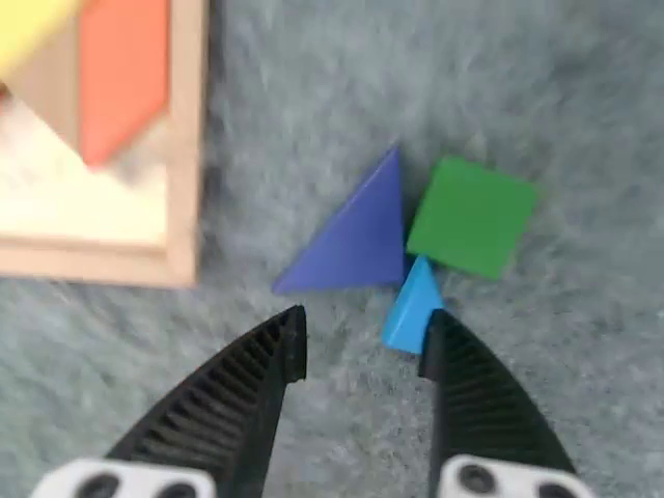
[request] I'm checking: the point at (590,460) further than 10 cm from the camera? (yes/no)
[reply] yes
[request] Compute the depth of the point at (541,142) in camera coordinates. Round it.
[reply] approx. 17 cm
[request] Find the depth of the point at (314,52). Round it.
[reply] approx. 16 cm
